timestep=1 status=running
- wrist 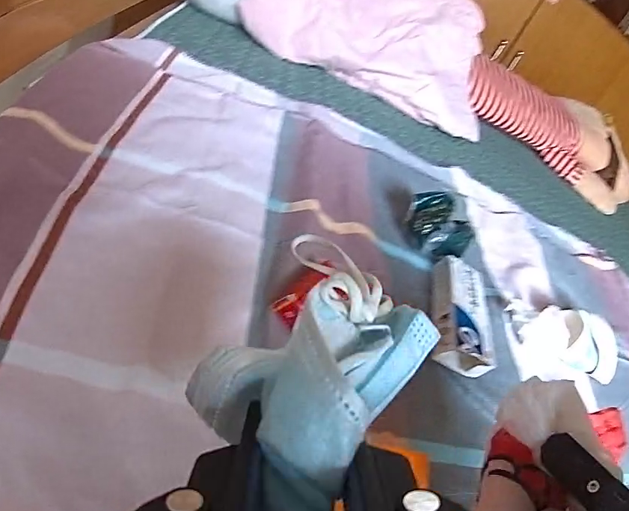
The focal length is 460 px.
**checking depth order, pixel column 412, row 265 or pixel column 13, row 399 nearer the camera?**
pixel column 13, row 399

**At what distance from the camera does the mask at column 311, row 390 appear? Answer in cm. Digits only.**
9.4

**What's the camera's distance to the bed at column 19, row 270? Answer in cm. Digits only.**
24.5

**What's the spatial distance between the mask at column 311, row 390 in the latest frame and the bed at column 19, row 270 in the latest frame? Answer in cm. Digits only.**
23.8

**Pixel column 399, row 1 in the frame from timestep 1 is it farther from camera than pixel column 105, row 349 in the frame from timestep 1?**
Yes

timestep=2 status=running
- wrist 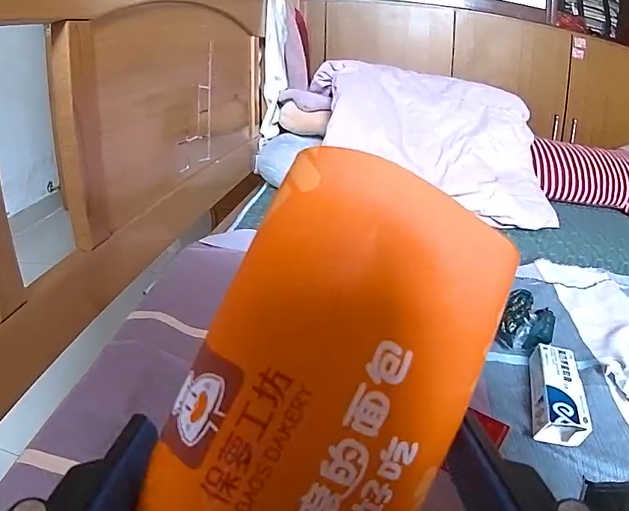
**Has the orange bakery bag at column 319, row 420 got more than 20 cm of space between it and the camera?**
No

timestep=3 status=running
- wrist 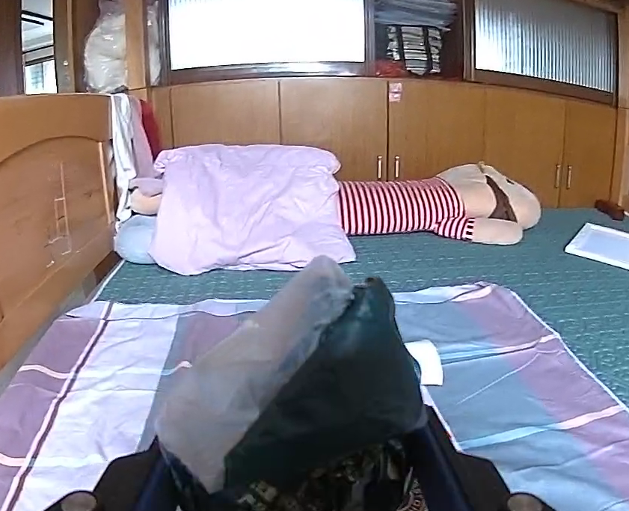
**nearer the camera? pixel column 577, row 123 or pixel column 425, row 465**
pixel column 425, row 465

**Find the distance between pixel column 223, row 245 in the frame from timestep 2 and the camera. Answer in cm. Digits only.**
64.7

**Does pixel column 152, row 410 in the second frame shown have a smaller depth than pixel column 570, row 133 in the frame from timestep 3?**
Yes

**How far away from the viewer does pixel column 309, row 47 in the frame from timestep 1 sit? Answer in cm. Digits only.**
70.4

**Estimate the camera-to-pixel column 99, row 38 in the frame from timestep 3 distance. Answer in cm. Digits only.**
142.0

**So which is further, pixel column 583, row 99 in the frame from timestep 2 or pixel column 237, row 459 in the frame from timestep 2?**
pixel column 583, row 99 in the frame from timestep 2

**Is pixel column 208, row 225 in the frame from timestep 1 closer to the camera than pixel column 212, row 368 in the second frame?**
No

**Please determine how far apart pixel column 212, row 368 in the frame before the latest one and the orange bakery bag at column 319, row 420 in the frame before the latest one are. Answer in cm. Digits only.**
2.7

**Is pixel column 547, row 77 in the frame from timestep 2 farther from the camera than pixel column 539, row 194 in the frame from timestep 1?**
Yes

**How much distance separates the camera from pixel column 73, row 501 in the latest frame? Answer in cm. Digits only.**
6.6

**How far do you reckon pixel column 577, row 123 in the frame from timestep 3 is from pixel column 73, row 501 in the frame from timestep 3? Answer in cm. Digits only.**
203.1

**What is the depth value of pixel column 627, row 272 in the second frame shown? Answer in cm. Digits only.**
67.4

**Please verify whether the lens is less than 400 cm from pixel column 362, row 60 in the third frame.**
Yes

